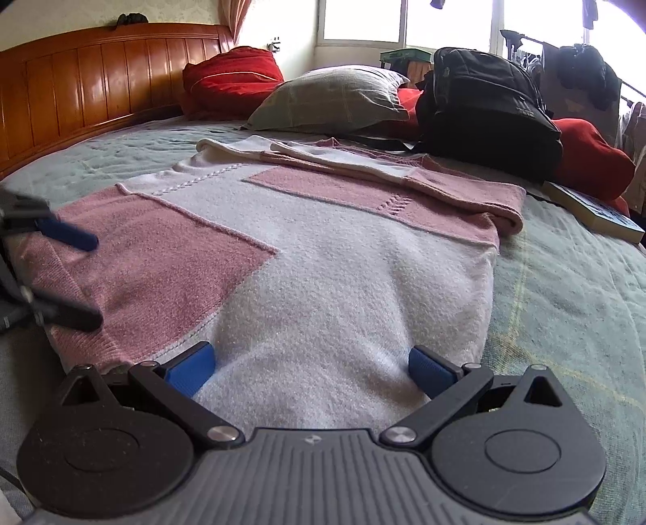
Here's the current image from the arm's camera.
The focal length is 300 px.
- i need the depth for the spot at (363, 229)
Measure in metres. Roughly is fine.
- 0.24 m
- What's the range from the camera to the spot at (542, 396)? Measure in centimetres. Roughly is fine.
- 7 cm
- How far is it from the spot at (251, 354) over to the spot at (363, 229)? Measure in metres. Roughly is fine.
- 0.14 m
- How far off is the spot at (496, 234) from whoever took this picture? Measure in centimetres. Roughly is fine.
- 24 cm
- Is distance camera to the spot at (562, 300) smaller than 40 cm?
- yep
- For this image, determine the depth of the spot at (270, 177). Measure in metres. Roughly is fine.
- 0.35 m
